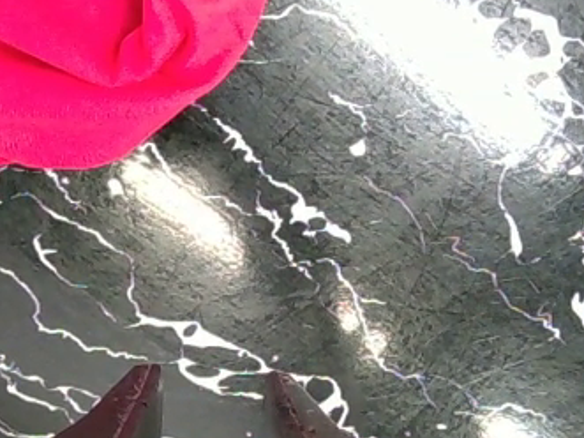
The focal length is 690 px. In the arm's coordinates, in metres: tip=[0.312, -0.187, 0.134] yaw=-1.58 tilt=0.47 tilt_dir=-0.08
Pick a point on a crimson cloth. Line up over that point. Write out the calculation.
Crimson cloth: at (29, 15)
Going straight down, the gripper lands at: (204, 220)
Offset right in the picture ≈ -0.054 m
Offset up in the picture ≈ 0.073 m
Picture right, in the arm's axes = (cos(yaw), sin(yaw)) = (cos(-1.58), sin(-1.58)) = (-0.009, -1.000)
Picture up, in the arm's axes = (-sin(yaw), cos(yaw)) = (1.000, -0.009)
Move = offset right · picture right + offset up · picture up = -0.054 · (-0.009, -1.000) + 0.073 · (1.000, -0.009) = (0.073, 0.053) m
Target = tip + move = (0.312, -0.187) + (0.073, 0.053) = (0.385, -0.134) m
Distance to move = √(0.073² + 0.053²) = 0.090 m
Already lined up (within 0.02 m)? 0.090 ≥ 0.02, so no
